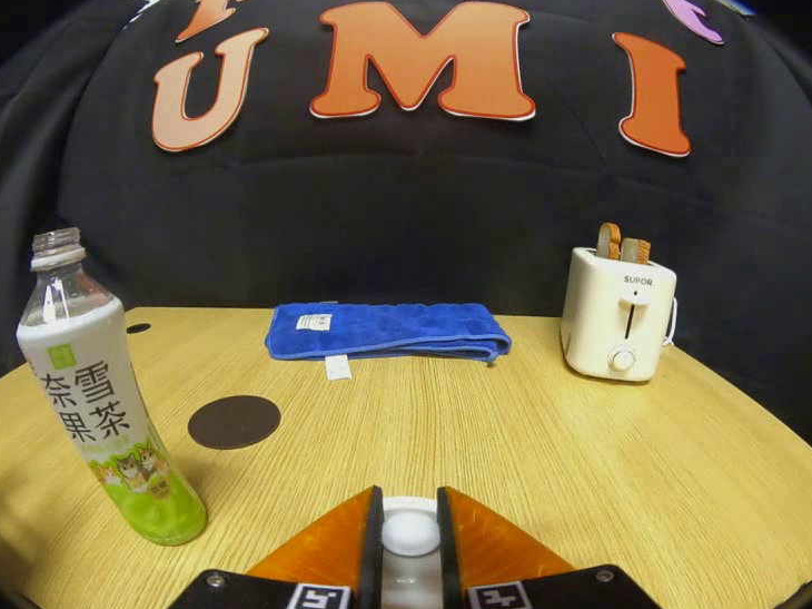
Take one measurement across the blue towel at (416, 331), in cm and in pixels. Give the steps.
Real span ≈ 36.0 cm
Edge pixels: (269, 330), (504, 333)
Span in the image = √((504 - 269)² + (333 - 330)²) = 235 px
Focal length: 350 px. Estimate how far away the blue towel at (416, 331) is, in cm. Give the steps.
Distance = focal length × real span / span in the image = 350 × 36.0 / 235 = 53.6 cm
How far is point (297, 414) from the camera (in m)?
0.337
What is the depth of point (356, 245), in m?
0.597
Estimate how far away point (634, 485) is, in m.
0.216
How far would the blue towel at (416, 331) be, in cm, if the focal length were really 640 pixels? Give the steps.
Distance = focal length × real span / span in the image = 640 × 36.0 / 235 = 98.0 cm
